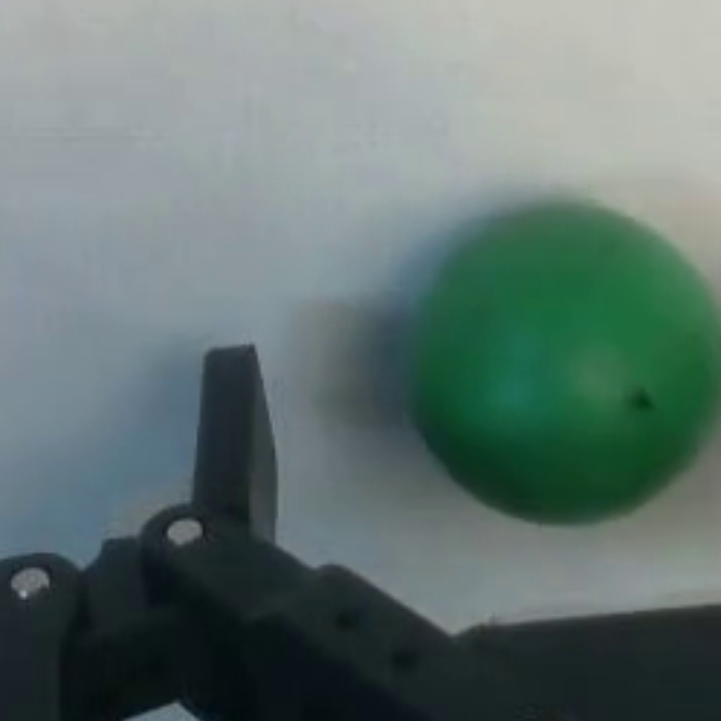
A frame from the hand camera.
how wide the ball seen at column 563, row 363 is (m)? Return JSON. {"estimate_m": 0.043}
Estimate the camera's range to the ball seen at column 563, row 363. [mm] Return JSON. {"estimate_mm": 225}
